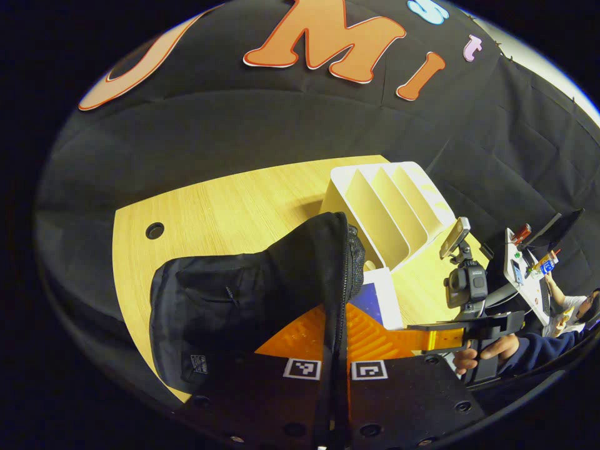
Nearer to camera: the spot at (278, 205), or the spot at (444, 172)?
the spot at (278, 205)
Check if the spot at (325, 135) is closer to camera than the spot at (255, 128).
nope
please estimate depth for the spot at (279, 184)
24.5 in
Depth estimate for the spot at (419, 263), please.
19.9 in
Could you estimate how far the spot at (188, 330) is from the camera?
10.0 in
Say how far the spot at (278, 205) is from the spot at (188, 330).
16.7 in
